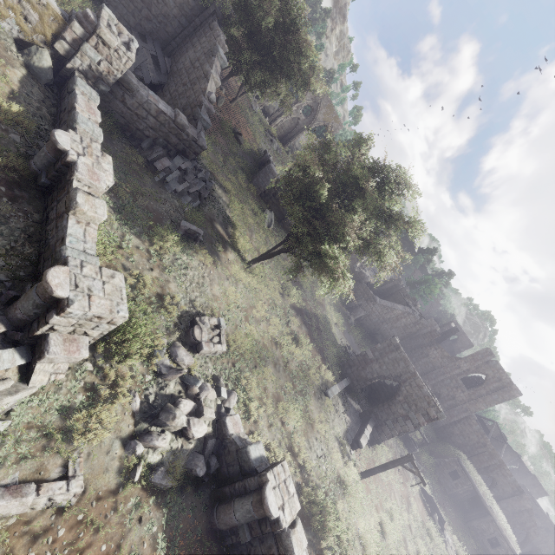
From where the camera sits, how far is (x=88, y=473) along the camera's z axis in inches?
233

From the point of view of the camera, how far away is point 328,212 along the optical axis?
1198 centimetres

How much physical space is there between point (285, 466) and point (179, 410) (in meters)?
3.76

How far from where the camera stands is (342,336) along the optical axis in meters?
28.7

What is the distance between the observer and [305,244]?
12.7m

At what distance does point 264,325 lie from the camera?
15.7 metres

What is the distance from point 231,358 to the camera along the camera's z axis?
11805mm

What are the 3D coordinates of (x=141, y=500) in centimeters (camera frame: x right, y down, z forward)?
(-318, 524, 651)

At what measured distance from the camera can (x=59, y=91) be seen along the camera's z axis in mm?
10156

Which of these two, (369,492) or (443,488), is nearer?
(369,492)

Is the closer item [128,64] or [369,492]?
[128,64]

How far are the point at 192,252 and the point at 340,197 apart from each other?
7.35 metres

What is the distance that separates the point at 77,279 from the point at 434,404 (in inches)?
859

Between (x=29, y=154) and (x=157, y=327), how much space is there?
6268 mm

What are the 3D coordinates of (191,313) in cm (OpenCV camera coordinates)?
(-336, 140, 1080)

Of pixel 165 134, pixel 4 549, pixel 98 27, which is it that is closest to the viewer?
pixel 4 549

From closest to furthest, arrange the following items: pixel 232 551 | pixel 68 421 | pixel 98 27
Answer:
pixel 68 421 → pixel 232 551 → pixel 98 27

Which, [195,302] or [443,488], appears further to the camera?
[443,488]

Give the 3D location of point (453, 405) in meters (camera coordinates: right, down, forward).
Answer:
(22.42, 16.25, 35.25)

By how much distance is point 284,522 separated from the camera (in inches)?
285

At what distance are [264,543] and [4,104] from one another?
14.2m

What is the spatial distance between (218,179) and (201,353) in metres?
13.2

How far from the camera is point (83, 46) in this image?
9.60 meters
